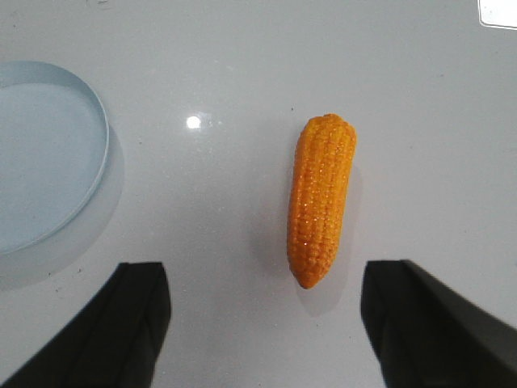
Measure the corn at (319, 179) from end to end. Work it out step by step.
Actual span ≈ 13.5 cm
Edge pixels: (302, 286), (331, 114)
Span in pixels = √((331 - 302)² + (286 - 114)²) = 174 px
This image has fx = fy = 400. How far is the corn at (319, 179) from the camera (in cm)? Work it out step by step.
Depth = focal length · actual span / span in pixels = 400 · 13.5 / 174 = 31.0 cm
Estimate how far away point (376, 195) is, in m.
0.333
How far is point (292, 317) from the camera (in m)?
0.298
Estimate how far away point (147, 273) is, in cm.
10.4
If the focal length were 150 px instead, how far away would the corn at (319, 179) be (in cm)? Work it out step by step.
Depth = focal length · actual span / span in pixels = 150 · 13.5 / 174 = 11.6 cm
